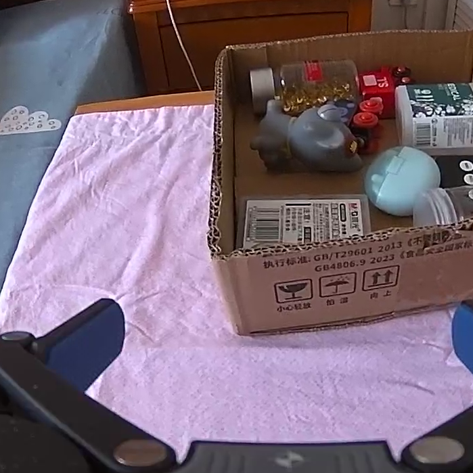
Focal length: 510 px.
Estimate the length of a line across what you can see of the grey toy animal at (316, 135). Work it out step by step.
Physical size ≈ 7.0 cm
Edges: (257, 135), (353, 136)
Size in pixels = √((353 − 257)² + (136 − 135)²) = 96 px
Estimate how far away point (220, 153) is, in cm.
31.3
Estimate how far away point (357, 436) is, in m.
0.242
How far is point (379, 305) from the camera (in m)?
0.285
